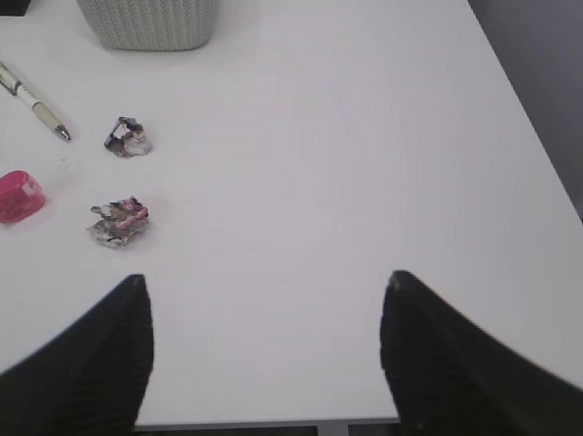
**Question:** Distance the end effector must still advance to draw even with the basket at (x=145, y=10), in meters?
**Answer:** 0.405 m from the fingertips.

